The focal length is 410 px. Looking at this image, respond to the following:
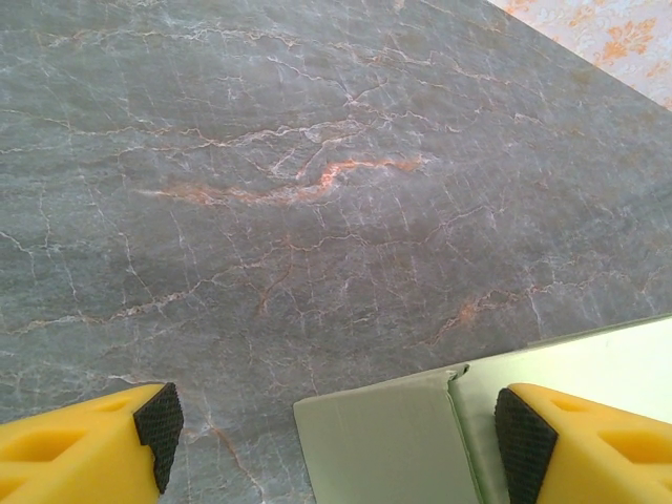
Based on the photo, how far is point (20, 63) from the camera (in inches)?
7.00

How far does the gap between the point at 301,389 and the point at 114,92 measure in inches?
6.38

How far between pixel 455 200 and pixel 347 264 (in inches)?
4.11

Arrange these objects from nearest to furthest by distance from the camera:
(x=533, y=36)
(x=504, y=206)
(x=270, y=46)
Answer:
(x=270, y=46) < (x=504, y=206) < (x=533, y=36)

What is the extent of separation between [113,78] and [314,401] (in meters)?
0.175

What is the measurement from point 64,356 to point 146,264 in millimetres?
45

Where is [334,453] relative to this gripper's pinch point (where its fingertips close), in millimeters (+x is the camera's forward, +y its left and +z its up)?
(56, 0, -38)

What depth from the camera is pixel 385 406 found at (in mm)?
120

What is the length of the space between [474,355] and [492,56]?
28.9 centimetres

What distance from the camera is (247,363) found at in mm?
174

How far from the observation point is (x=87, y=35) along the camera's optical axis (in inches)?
7.78

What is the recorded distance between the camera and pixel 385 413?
12.0 centimetres

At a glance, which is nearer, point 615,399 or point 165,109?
point 615,399

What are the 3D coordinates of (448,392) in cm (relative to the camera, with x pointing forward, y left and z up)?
(9.8, -2.8, -3.3)

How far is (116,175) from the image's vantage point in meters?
0.179

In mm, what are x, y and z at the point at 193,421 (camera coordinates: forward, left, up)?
(157, 52, -64)

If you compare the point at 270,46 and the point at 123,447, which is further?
the point at 270,46

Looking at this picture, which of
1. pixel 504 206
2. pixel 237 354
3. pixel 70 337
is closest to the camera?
pixel 70 337

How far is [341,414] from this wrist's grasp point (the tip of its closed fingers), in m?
0.055

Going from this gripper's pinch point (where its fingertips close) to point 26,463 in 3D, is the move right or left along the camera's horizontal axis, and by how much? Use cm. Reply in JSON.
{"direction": "left", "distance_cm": 4.5}

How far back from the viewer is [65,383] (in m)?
0.143

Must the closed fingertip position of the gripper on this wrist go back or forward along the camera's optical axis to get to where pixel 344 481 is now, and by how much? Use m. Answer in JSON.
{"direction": "forward", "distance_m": 0.051}

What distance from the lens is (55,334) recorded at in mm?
147

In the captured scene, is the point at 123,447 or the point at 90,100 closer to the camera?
the point at 123,447

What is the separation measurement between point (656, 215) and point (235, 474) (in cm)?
46.0

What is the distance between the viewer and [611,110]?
0.460 metres

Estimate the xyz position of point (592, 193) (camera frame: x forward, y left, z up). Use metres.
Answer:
(0.367, -0.235, 0.053)
